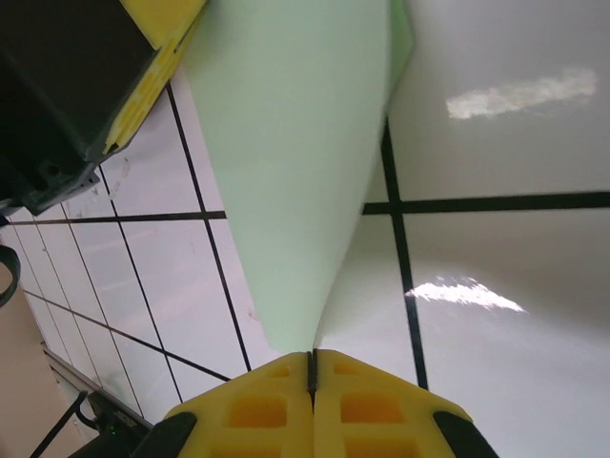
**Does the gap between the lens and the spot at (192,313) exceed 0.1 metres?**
yes

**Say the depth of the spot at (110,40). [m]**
0.097 metres

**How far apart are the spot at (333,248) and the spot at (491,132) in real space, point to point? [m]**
0.064 metres

